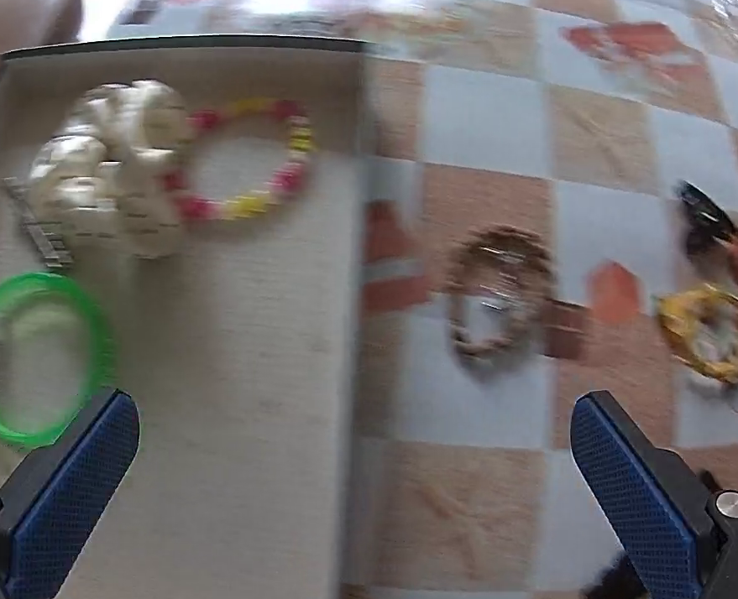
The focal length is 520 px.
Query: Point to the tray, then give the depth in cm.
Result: (178,50), 22 centimeters
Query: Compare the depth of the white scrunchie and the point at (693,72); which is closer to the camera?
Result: white scrunchie
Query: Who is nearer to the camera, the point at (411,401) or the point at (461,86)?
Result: point at (411,401)
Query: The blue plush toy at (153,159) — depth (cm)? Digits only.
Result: blue plush toy not found
